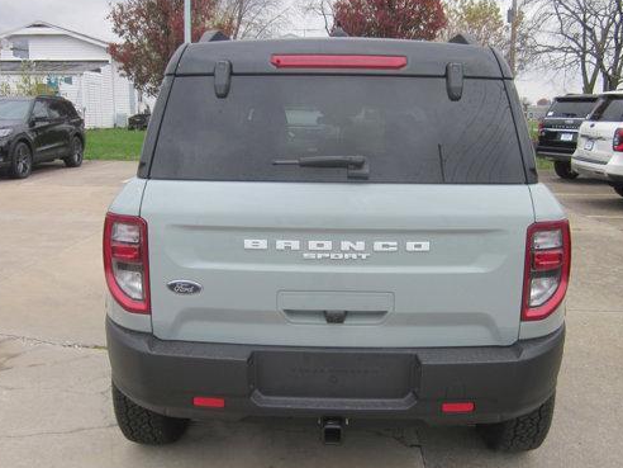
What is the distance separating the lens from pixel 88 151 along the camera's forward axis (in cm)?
2046

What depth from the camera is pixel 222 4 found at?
38570 millimetres

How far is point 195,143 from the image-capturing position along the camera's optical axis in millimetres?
2676

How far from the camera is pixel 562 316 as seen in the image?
9.31 ft

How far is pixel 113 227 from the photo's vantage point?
2662 millimetres

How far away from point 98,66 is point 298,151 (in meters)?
41.9

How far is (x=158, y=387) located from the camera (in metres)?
2.63

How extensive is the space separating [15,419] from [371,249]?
7.68 ft

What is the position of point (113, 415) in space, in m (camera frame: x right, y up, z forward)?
(-1.09, -1.00, 3.76)

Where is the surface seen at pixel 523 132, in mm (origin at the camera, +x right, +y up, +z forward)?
(838, 400, 2679)

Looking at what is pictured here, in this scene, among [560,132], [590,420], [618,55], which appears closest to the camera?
[590,420]

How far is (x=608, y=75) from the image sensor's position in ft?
85.1

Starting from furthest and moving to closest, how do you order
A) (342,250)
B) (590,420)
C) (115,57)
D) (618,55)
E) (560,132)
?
(115,57) > (618,55) > (560,132) > (590,420) > (342,250)

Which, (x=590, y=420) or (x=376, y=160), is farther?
(x=590, y=420)

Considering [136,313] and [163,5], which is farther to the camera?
[163,5]

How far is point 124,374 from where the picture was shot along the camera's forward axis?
273 centimetres

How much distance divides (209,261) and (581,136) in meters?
10.8

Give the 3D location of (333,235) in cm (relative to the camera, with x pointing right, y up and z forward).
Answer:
(8, 0, 253)

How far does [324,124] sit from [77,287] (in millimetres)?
4295

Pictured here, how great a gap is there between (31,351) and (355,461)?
8.32 feet

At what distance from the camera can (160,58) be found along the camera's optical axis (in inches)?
1141

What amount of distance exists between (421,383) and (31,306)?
4.17 metres

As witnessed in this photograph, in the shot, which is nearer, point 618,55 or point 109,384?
point 109,384
